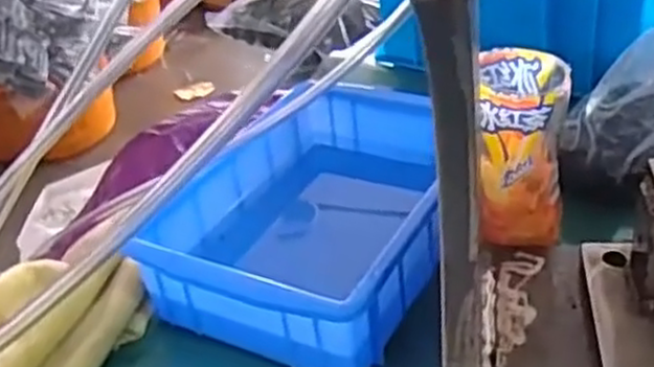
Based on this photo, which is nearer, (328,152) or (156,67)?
(328,152)

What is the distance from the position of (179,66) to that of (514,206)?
93.41 inches

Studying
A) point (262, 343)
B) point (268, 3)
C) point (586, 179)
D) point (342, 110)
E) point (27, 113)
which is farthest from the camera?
point (27, 113)

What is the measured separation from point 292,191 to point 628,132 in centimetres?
27.7

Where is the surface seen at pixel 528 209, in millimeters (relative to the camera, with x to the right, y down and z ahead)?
(139, 18, 520)

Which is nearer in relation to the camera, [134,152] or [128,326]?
[128,326]

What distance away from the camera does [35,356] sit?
1.623 ft

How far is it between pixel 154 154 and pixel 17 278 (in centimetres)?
17.6

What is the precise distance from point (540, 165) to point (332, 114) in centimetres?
20.5

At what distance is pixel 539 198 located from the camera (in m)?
0.52

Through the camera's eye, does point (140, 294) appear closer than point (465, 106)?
No

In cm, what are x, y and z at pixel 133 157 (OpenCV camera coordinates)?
(-17.0, -2.3, 68.5)

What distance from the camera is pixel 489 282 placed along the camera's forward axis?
501 mm

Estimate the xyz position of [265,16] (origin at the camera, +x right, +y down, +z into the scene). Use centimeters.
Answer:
(-8.5, -23.2, 105.6)

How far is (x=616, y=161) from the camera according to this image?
1.807 ft

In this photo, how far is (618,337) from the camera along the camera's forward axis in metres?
0.43

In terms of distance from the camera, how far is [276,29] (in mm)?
1038

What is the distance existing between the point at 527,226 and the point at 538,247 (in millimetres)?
23

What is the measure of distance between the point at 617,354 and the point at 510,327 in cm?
7.1

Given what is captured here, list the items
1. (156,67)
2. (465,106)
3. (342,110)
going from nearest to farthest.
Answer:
(465,106)
(342,110)
(156,67)

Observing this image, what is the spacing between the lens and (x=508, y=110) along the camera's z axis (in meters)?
0.48

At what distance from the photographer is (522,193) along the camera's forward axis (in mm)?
517

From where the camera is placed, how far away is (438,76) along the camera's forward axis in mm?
315
